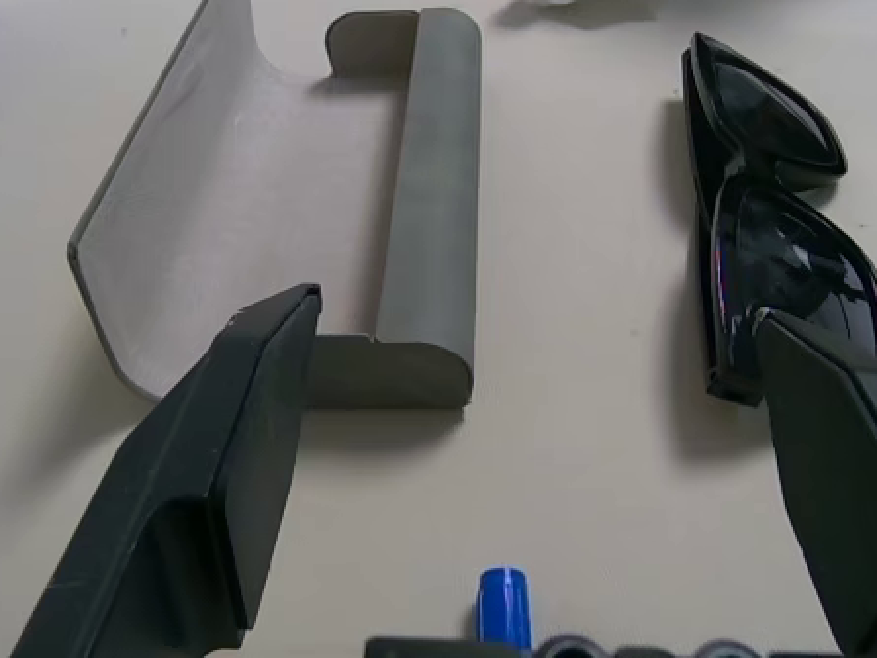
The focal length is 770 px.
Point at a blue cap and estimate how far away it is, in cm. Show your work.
Location: (504, 623)
Edge pixels: (476, 611), (527, 607)
Apparent span = √((527 − 476)² + (611 − 607)²) = 51 px
Physical span ≈ 1.0 cm
Depth = focal length × physical span / apparent span = 770 × 1.0 / 51 = 15.1 cm
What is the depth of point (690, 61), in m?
0.271
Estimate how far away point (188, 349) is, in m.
0.209
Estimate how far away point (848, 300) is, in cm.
20.1
